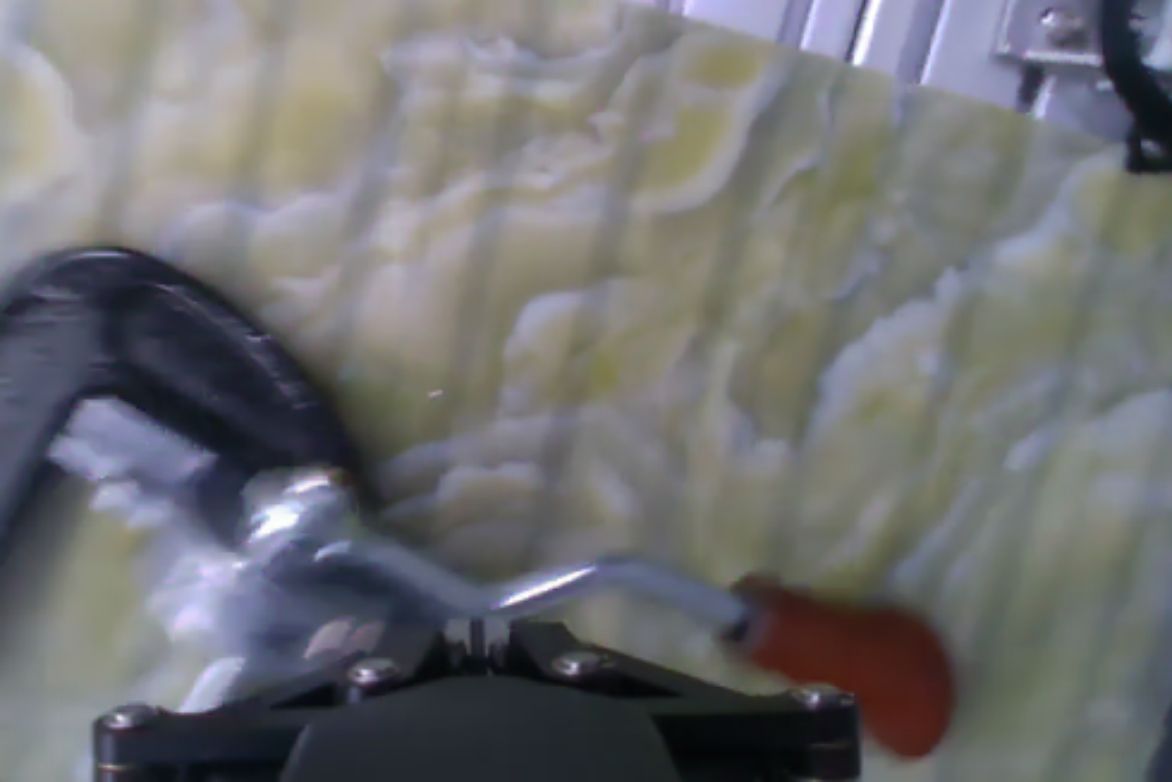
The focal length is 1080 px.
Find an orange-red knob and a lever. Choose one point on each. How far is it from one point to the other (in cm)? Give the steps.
Orange-red knob: at (850, 654), depth ≈ 39.7 cm
Lever: at (678, 591), depth ≈ 39.7 cm
Difference in the image plane ≈ 6.7 cm
Depth difference = 39.7 − 39.7 = 0.0 cm
Total distance = √(difference in the image plane² + depth difference²) = √(6.7² + 0.0²) = 6.7 cm
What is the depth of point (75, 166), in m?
0.403
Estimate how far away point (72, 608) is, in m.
0.405
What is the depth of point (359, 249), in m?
0.408
